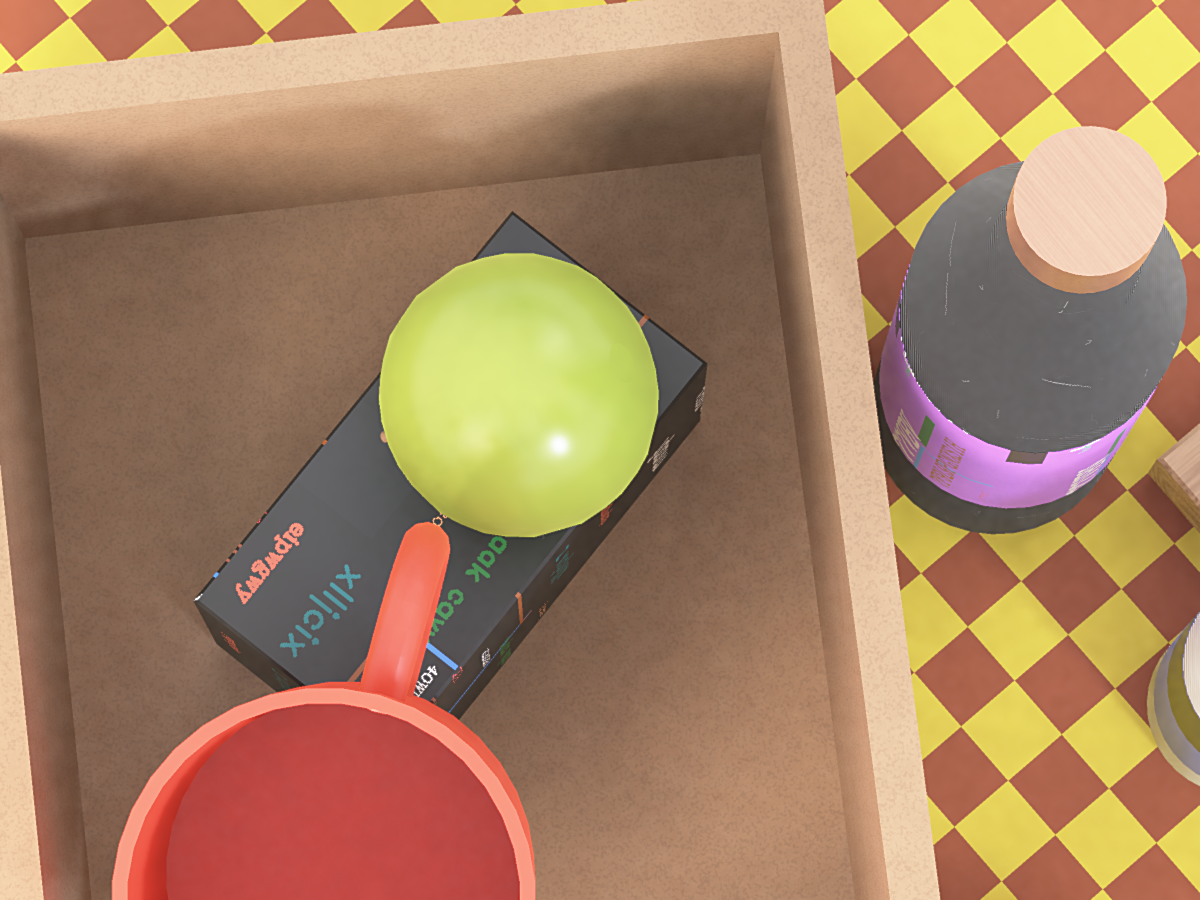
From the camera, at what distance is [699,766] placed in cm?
119.6

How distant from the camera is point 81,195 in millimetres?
1180

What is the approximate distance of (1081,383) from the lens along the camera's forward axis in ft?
3.461

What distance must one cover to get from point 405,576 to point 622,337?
0.091 meters

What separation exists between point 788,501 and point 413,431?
15.1 centimetres

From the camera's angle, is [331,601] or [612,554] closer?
[331,601]

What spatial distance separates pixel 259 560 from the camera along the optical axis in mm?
1128

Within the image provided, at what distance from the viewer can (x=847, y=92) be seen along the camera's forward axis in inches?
48.30

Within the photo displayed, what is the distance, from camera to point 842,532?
1088 millimetres

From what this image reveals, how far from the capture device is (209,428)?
1.209m

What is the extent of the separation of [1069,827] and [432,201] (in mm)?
214

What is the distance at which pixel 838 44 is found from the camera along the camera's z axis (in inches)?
48.38

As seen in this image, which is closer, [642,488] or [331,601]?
[331,601]

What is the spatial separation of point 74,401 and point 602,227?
134 millimetres

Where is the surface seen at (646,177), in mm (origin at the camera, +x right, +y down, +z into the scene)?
(11, -66, 1220)

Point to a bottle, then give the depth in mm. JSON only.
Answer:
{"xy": [1030, 333], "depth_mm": 1039}

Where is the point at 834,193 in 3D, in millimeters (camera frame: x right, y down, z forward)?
(51, -56, 1100)
